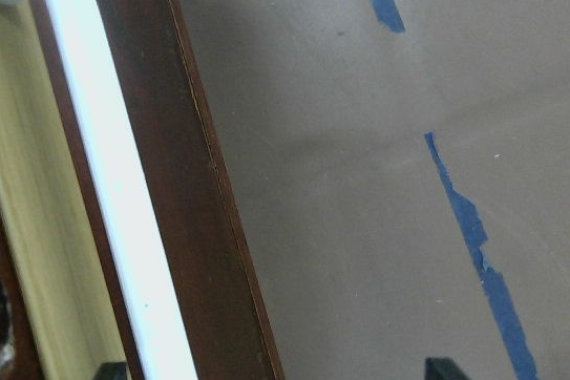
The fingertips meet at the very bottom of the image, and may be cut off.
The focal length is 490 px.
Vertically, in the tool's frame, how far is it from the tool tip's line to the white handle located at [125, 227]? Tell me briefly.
0.057m up relative to the gripper axis.
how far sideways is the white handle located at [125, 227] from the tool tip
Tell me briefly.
Looks like 0.037m to the left.
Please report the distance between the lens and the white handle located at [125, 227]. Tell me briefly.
Depth: 0.110m.
